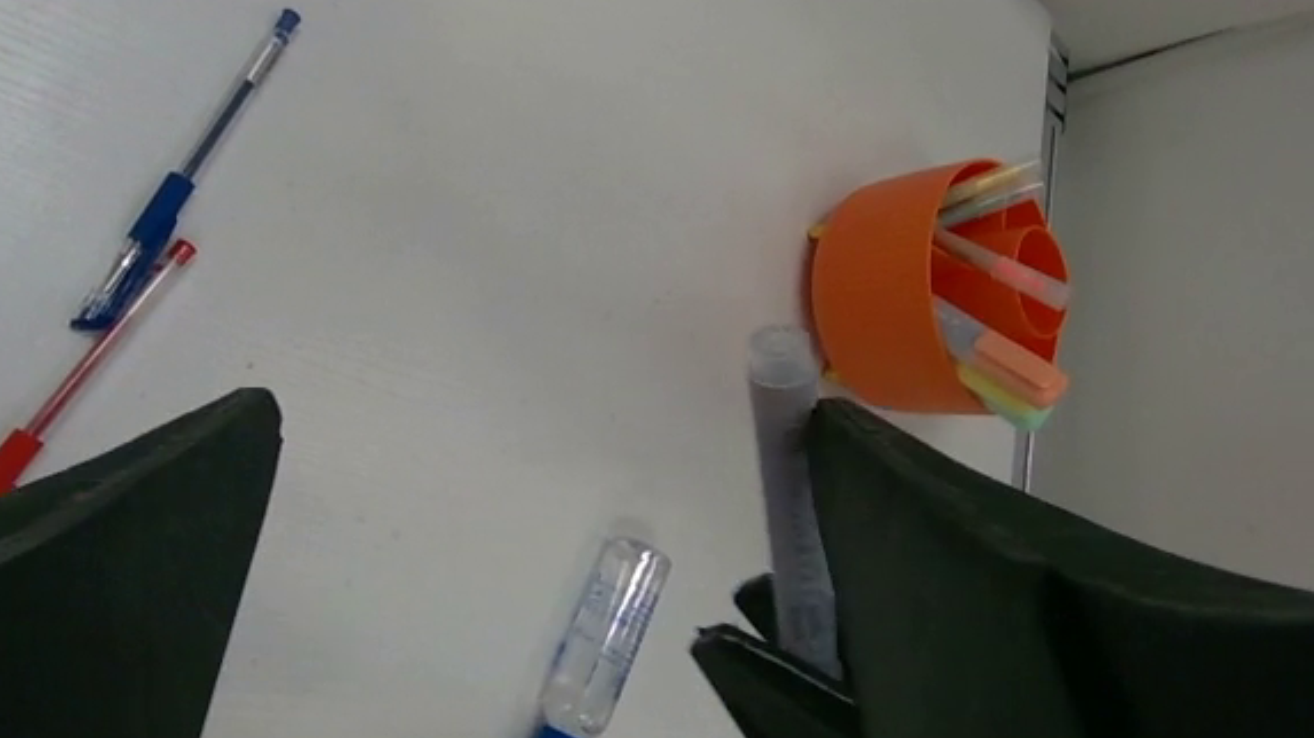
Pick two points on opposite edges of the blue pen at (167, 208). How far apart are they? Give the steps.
Real size ≈ 14.6 cm
Edge pixels: (90, 330), (293, 11)
Size in pixels = √((293 - 90)² + (330 - 11)²) = 378 px
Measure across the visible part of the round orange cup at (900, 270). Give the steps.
Real size ≈ 13.6 cm
Edge pixels: (893, 407), (906, 174)
Size in pixels = √((906 - 893)² + (407 - 174)²) = 233 px
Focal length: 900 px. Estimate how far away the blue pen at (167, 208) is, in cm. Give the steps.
Depth = focal length × real size / size in pixels = 900 × 14.6 / 378 = 34.8 cm
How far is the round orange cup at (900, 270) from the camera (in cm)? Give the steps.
Depth = focal length × real size / size in pixels = 900 × 13.6 / 233 = 52.5 cm
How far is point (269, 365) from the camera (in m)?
0.345
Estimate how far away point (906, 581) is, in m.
0.107
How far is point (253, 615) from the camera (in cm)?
33.3
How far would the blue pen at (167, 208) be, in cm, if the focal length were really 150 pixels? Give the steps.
Depth = focal length × real size / size in pixels = 150 × 14.6 / 378 = 5.8 cm
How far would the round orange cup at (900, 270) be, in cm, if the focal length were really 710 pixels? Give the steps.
Depth = focal length × real size / size in pixels = 710 × 13.6 / 233 = 41.4 cm
